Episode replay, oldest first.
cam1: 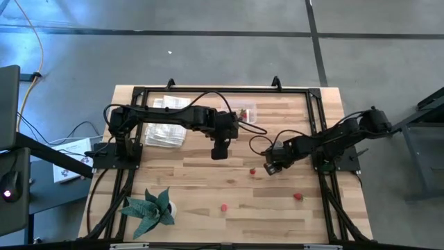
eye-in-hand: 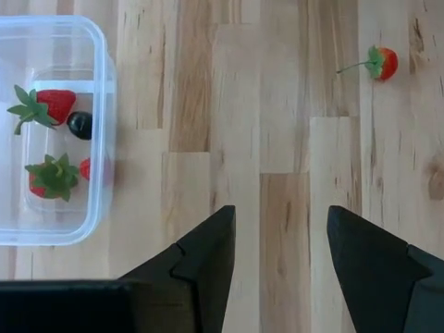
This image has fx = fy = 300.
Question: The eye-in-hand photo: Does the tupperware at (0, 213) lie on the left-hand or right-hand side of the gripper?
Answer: left

